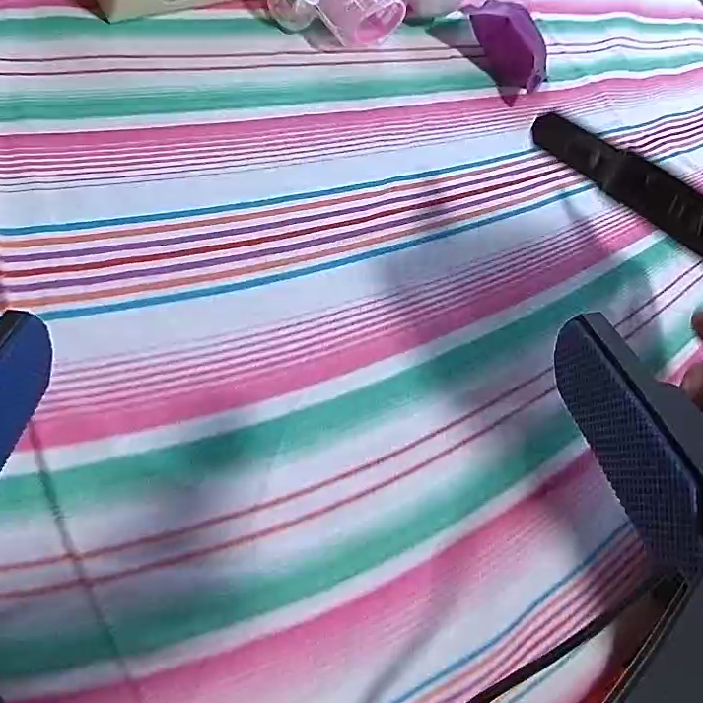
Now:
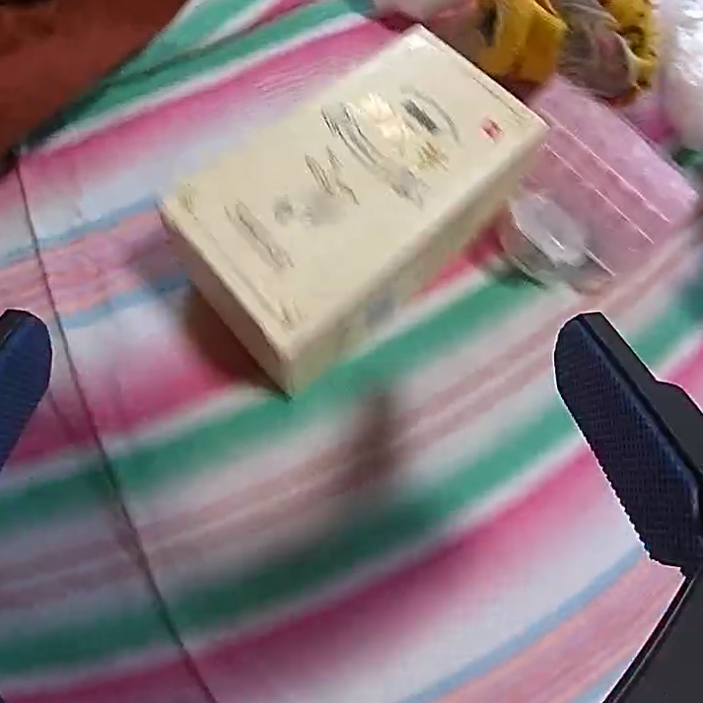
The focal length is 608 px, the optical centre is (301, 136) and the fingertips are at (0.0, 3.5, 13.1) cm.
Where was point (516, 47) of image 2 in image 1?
out of view
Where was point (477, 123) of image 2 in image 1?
out of view
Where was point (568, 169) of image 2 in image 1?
out of view
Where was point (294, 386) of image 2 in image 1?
[118, 3]
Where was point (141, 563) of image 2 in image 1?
out of view
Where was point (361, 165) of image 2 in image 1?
out of view
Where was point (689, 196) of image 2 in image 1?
[398, 1]
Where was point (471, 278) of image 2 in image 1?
[242, 12]
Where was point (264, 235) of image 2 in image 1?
out of view
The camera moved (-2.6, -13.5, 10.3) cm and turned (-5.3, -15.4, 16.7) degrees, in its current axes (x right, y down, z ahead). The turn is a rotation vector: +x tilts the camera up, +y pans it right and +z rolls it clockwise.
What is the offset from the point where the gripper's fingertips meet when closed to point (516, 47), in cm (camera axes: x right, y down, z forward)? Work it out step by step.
Match in image 1: out of view, so can't triangulate
Depth ≈ 19.6 cm
Right of the camera ≈ 7.3 cm
Down from the camera ≈ -3.0 cm
Offset = (right, down, depth) - fingertips = (7.3, -3.0, 19.6) - (0.0, 3.5, 13.1) = (7.3, -6.5, 6.5) cm
Between the fingers? no
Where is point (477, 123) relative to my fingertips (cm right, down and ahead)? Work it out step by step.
Match in image 1: out of view, so can't triangulate
Depth ≈ 16.1 cm
Right of the camera = (x - centre x) * depth / focal length = (477 - 301) * 16.1 / 608 = 4.7 cm
Down from the camera = (y - centre y) * depth / focal length = (123 - 136) * 16.1 / 608 = -0.3 cm
Offset = (right, down, depth) - fingertips = (4.7, -0.3, 16.1) - (0.0, 3.5, 13.1) = (4.7, -3.8, 3.0) cm
Between the fingers? no
